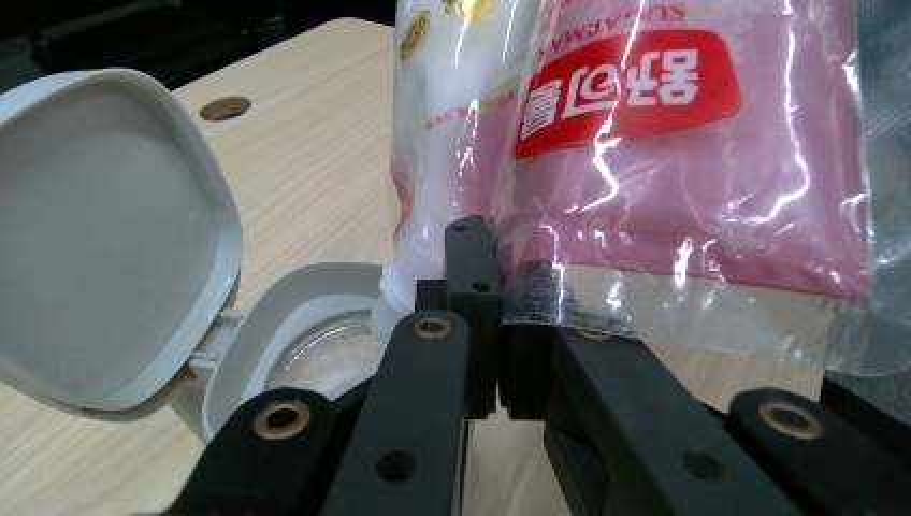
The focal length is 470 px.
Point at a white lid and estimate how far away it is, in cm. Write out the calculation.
Position in the image: (121, 239)
Edges: (121, 72), (121, 409)
Apparent size = 409 - 72 = 337 px
True size: about 8.5 cm
Distance from the camera = focal length * true size / apparent size = 470 * 8.5 / 337 = 11.9 cm
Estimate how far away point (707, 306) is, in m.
0.075
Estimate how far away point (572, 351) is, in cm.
7.2
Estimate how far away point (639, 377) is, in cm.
6.6
